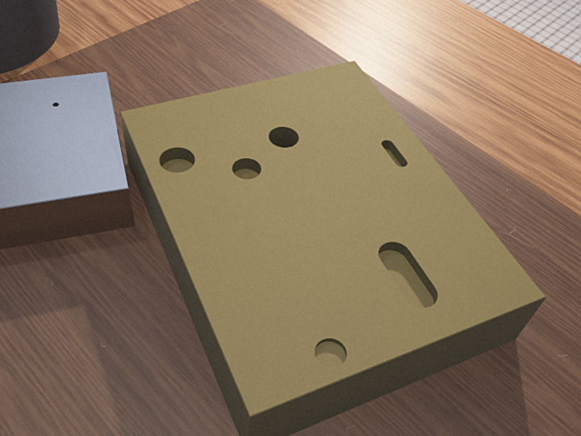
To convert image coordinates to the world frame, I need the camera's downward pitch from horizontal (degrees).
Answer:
About 50°.
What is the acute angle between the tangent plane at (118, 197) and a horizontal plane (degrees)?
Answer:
About 90°.
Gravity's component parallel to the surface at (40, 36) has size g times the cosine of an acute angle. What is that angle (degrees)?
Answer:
About 4°.
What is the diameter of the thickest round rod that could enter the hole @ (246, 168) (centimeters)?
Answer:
About 2 cm.
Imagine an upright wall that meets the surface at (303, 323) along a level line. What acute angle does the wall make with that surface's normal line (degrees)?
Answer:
About 0°.
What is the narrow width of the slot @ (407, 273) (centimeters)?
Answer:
About 2 cm.
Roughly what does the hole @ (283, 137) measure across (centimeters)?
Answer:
About 2 cm.
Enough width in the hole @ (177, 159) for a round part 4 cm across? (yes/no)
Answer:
No.
